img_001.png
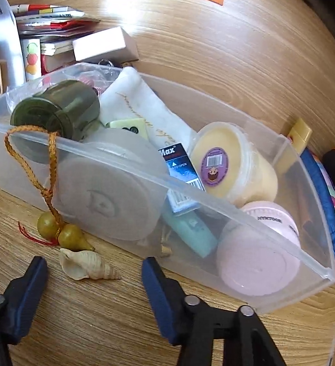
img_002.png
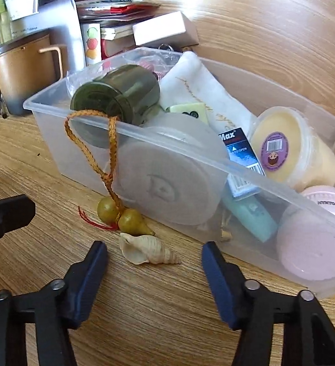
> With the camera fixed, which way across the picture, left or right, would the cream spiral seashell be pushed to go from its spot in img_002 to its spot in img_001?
left
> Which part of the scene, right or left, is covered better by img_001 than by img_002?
right
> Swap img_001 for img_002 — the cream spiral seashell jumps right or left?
right
